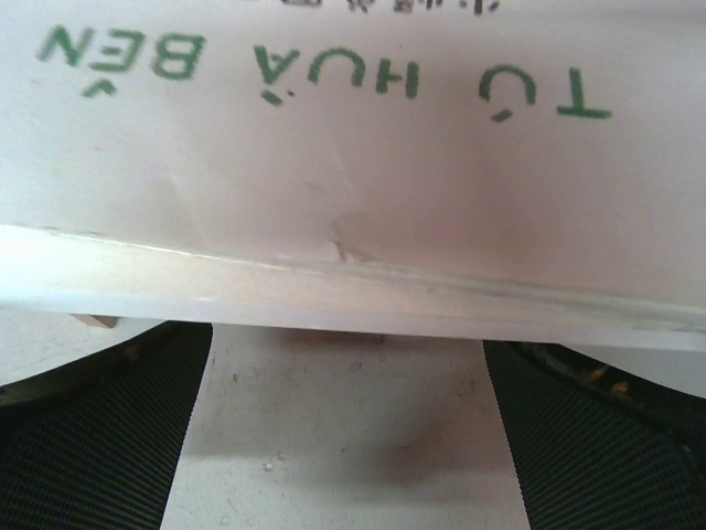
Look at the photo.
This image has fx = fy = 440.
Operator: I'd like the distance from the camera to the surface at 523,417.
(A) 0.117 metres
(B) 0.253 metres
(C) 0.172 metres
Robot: (A)
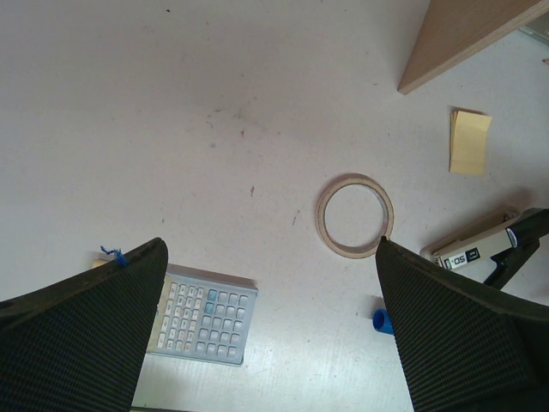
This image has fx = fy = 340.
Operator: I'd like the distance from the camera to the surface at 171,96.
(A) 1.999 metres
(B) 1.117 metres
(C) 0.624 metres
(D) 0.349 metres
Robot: (D)
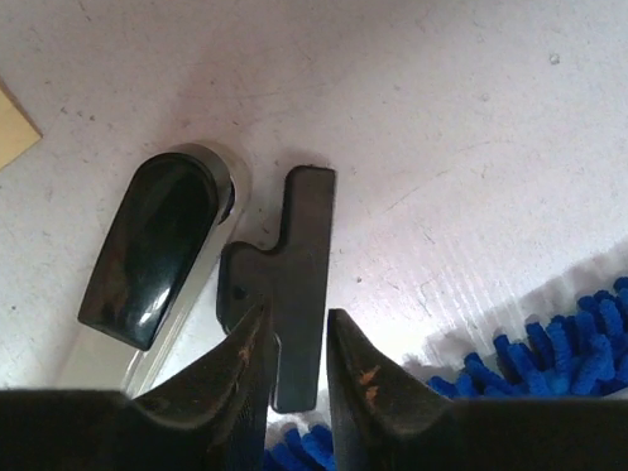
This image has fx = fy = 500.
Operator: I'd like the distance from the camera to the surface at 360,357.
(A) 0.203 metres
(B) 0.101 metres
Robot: (B)
